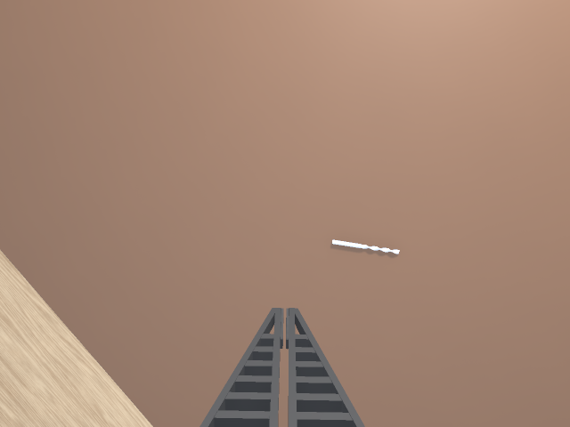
what depth is point <390, 97> at
Report lengths in centimetres. No need to be exact.
about 36 cm

Checking: how far is point <561, 103> from my camera right now, in centimetres? No need to be exact.
about 35 cm

What distance is point <49, 123> from the camera at, in centimetres? No need to be exact.
about 41 cm

Any idea how far point <49, 123> is from point <390, 97>, in centimetres? No need to be exact.
about 36 cm

Along the viewing direction, how far away is point <80, 35>, in centimetres? No need to be exact.
about 40 cm

